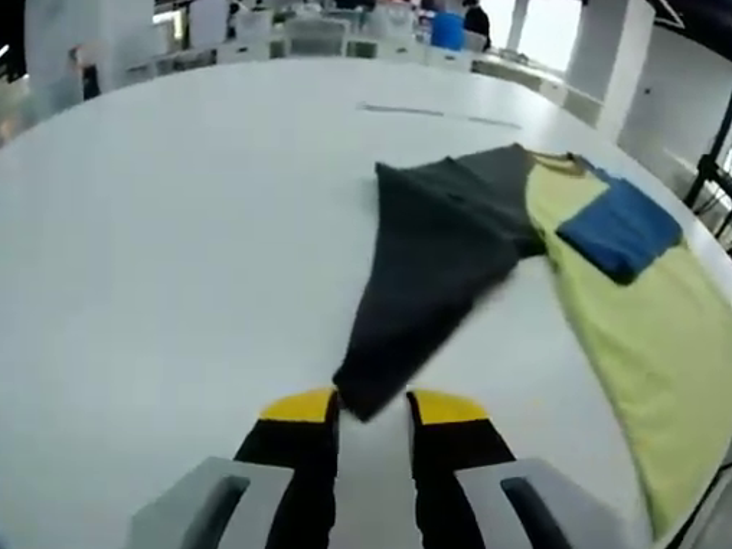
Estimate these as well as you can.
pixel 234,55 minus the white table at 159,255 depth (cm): 145
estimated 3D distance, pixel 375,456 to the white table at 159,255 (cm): 18
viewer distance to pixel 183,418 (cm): 11
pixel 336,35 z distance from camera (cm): 165
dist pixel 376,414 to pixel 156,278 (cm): 15
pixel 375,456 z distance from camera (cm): 11
